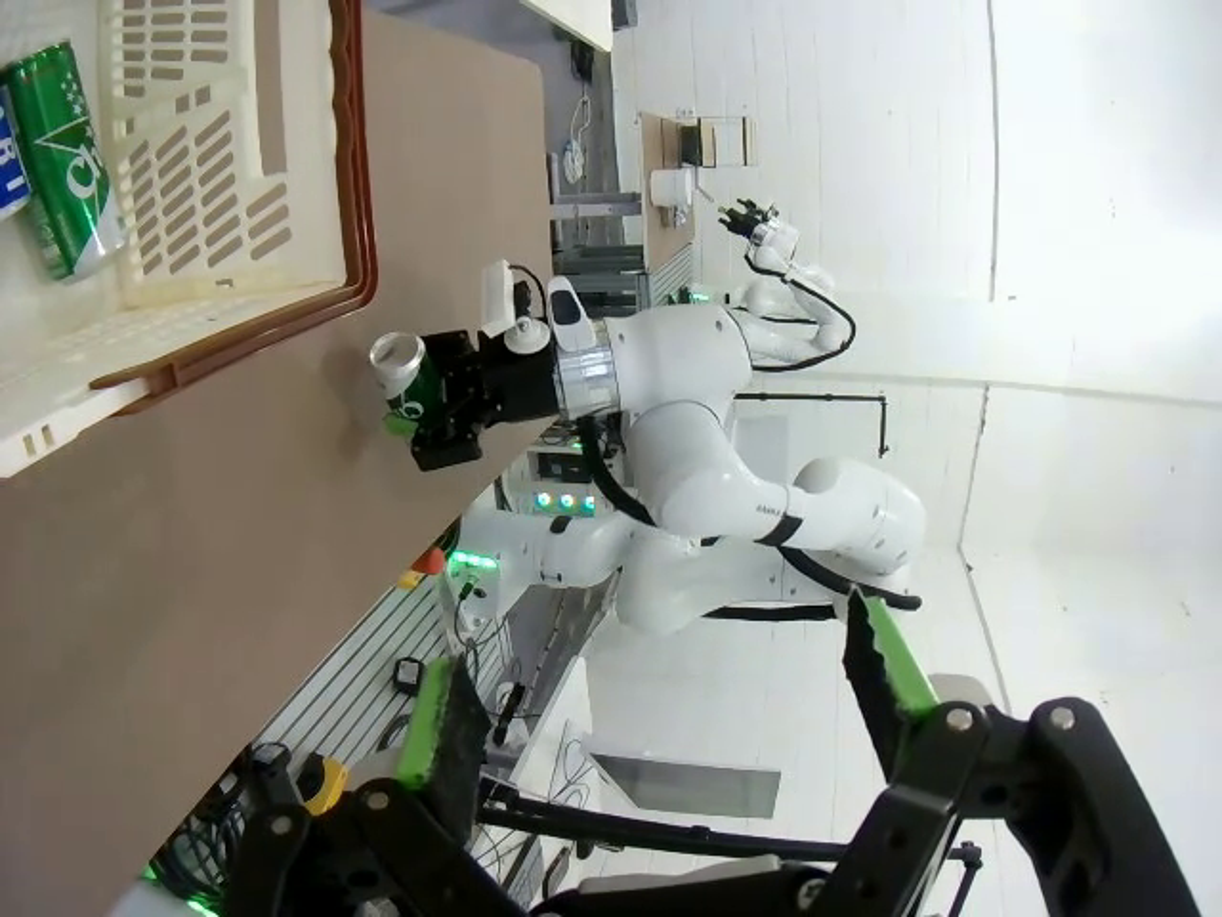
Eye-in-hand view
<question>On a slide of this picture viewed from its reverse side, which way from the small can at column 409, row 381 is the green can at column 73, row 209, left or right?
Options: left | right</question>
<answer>right</answer>
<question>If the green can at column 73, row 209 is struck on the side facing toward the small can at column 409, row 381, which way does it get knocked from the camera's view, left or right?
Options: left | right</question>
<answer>left</answer>
